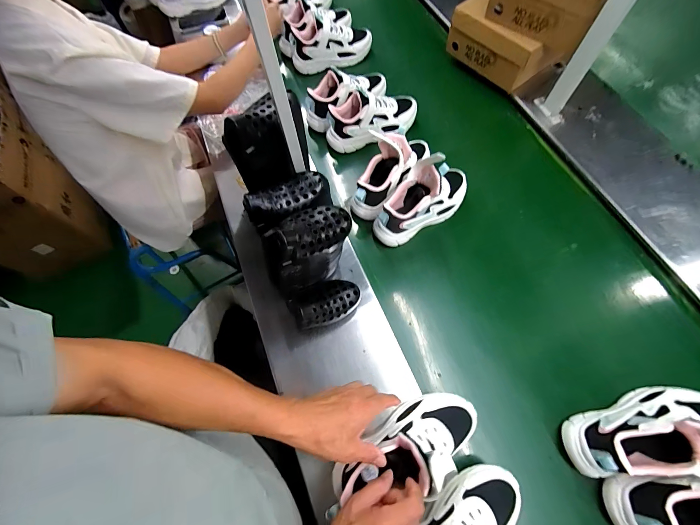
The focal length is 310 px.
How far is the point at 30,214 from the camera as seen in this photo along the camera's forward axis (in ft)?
4.025

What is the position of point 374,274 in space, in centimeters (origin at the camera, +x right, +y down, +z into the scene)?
(5.3, 2.7, 67.5)

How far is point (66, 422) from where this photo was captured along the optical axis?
0.217m

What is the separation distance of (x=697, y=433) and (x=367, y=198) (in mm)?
640

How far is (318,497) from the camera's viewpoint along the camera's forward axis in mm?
577

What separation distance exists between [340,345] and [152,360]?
1.077ft

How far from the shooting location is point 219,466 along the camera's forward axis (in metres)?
0.311

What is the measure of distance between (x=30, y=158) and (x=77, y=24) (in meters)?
1.014

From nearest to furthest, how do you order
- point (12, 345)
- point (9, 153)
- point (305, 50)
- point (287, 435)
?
point (12, 345) < point (287, 435) < point (305, 50) < point (9, 153)

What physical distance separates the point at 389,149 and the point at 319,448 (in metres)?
0.560

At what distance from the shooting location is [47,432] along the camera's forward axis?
0.665 feet

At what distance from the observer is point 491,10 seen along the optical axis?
2.413 ft

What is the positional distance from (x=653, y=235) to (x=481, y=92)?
0.549 meters

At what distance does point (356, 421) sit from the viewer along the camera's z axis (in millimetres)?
386

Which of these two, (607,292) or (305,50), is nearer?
(607,292)

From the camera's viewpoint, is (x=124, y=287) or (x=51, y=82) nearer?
(x=51, y=82)

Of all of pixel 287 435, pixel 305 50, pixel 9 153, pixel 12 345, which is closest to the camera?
pixel 12 345

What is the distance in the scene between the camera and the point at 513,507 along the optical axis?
44.0cm

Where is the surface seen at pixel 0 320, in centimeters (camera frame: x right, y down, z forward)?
(-24.1, 4.0, 21.4)

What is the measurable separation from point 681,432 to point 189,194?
1.118 meters

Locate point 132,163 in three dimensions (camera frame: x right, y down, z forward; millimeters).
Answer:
(-523, -239, 743)

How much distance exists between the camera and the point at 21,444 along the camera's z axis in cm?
18.7
